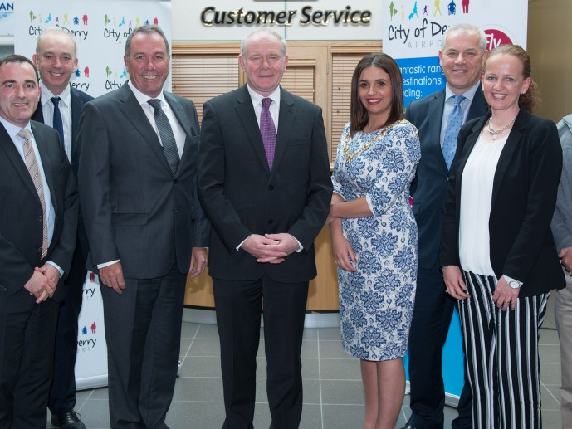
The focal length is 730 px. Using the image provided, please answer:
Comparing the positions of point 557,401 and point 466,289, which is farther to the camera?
point 557,401

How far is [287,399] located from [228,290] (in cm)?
55

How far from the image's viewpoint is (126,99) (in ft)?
10.5

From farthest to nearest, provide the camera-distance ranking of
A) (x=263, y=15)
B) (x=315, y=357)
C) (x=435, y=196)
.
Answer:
1. (x=263, y=15)
2. (x=315, y=357)
3. (x=435, y=196)

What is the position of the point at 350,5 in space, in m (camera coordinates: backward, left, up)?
(-6.96, -0.61, 1.99)

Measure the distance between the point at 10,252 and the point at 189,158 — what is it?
904mm

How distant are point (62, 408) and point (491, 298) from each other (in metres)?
2.24

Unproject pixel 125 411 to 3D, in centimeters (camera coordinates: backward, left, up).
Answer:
(-324, 71, -88)

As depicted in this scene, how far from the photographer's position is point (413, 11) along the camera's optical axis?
4454mm

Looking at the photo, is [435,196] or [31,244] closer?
[31,244]

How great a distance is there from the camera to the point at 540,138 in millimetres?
2696

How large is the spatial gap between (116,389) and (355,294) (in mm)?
1145

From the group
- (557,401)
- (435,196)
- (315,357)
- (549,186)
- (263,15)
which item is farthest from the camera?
(263,15)

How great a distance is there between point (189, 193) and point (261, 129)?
18.2 inches

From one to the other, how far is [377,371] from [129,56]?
69.5 inches

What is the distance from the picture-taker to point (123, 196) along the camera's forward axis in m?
3.15

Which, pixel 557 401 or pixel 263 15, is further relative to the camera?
pixel 263 15

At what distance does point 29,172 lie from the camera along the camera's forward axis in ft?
9.37

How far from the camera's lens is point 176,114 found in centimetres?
332

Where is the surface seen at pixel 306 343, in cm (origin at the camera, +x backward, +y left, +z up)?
(-549, -15, -96)

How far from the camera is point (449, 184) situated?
3027 millimetres

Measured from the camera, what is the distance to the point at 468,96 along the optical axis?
349 cm

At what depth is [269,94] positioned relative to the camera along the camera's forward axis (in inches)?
122
